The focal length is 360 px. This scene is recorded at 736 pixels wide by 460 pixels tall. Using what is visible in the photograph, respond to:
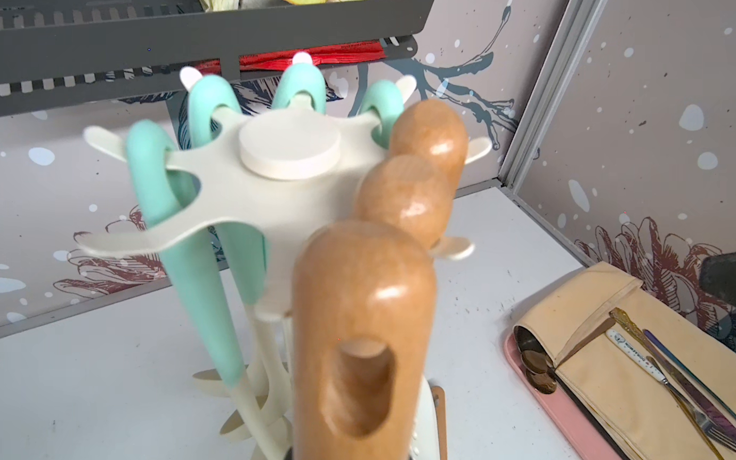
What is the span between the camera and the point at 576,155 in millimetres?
725

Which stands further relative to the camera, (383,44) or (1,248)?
(1,248)

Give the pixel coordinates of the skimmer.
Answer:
(362, 302)

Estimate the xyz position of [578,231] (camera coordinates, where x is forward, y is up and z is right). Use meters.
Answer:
(0.757, -0.006, 0.419)

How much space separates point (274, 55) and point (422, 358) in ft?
1.05

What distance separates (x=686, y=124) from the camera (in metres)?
0.57

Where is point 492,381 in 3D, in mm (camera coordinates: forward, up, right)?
(488, -194, 166)

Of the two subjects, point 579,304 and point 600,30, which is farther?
point 600,30

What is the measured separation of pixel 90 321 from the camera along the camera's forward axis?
0.48 metres

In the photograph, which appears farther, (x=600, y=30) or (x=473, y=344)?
(x=600, y=30)

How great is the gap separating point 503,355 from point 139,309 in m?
0.53

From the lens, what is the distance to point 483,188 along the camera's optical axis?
2.684 ft

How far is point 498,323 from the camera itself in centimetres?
55.5

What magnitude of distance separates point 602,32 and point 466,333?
51.5 cm

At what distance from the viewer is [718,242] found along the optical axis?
56.7cm

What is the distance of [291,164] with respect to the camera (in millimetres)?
83

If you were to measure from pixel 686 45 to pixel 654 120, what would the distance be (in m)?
0.10

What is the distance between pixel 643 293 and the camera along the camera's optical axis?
0.61 metres
